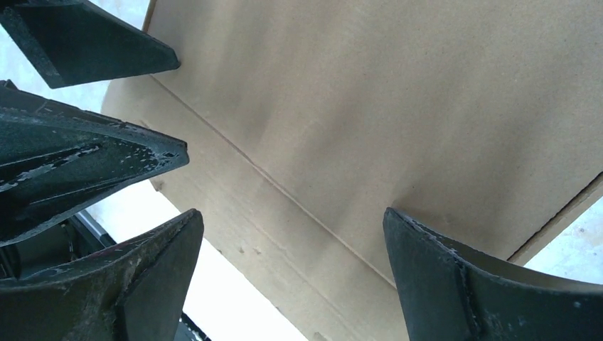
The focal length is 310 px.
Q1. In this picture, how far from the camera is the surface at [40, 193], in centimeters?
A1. 12.1 cm

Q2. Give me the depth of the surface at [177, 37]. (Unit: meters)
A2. 0.194 m

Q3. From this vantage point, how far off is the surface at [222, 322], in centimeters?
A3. 30.2 cm

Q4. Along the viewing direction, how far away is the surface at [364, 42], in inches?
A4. 5.6 in

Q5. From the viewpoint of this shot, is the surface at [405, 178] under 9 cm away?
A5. No

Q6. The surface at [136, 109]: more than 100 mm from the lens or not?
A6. Yes

